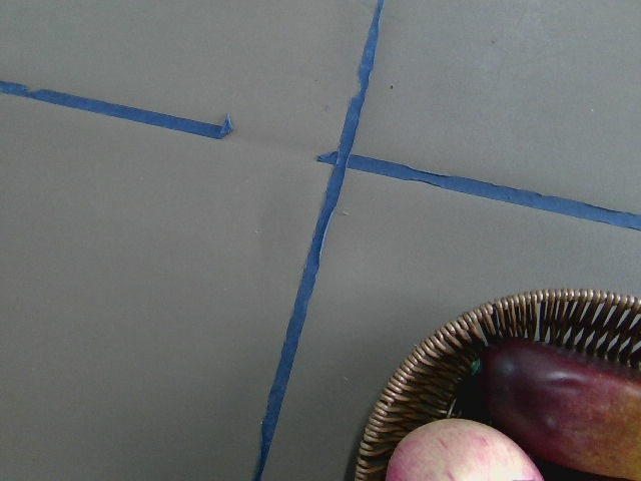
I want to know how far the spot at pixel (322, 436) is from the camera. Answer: roughly 0.309 meters
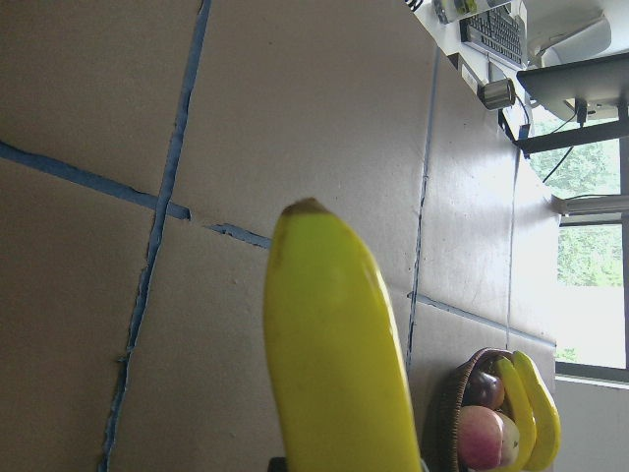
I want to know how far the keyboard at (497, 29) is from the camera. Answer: roughly 1.227 meters
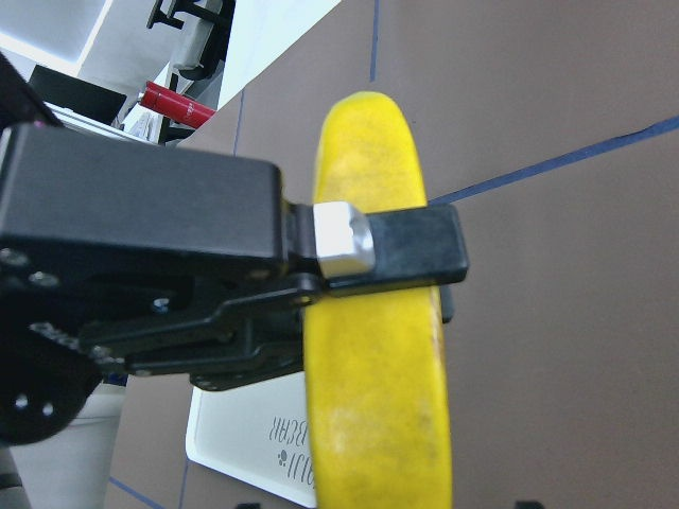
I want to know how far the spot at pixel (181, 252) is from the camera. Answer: roughly 0.096 meters
